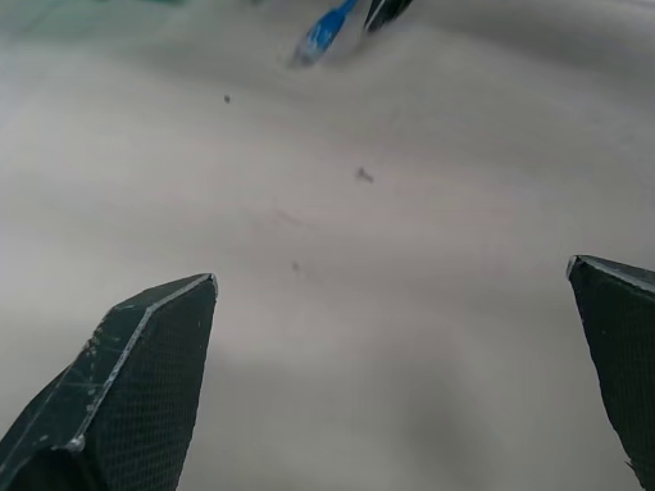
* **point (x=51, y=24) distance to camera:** 11.2 in
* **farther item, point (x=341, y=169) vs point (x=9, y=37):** Point (x=9, y=37)
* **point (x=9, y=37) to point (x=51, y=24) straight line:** 0.9 in
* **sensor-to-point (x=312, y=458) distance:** 5.1 in
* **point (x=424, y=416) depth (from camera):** 5.3 in
